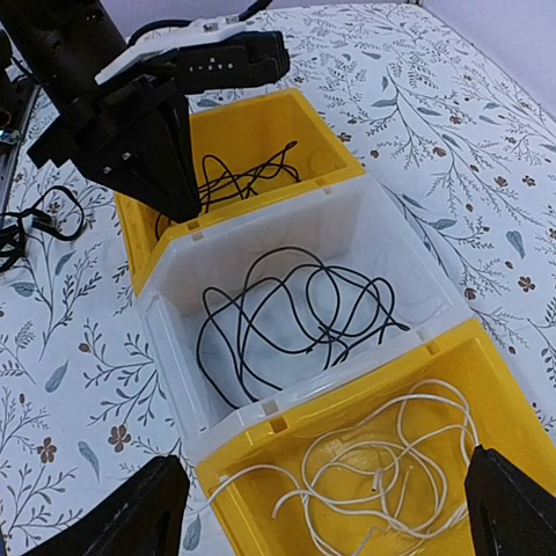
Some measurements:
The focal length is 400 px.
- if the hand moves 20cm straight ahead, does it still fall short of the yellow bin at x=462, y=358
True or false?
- False
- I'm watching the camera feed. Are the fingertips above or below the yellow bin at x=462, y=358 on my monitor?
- Below
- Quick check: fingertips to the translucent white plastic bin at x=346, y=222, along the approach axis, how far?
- 20.7cm
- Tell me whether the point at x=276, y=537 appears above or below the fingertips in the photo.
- Below
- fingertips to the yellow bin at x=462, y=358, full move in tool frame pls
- 8.2cm right, then 4.6cm down, then 11.0cm forward
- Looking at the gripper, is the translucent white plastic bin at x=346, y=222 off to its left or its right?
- Right
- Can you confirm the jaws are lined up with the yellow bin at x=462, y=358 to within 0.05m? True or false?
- False
